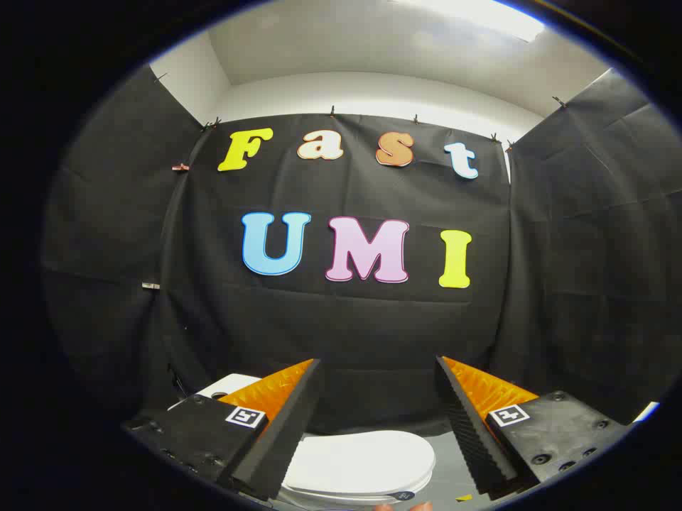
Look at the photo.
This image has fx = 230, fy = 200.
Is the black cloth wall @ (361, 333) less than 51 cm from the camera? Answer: No
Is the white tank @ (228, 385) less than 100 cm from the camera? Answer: Yes
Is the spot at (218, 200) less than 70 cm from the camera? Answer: No
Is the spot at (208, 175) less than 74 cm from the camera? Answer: No
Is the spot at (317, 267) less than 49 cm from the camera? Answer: No
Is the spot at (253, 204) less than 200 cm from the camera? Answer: Yes
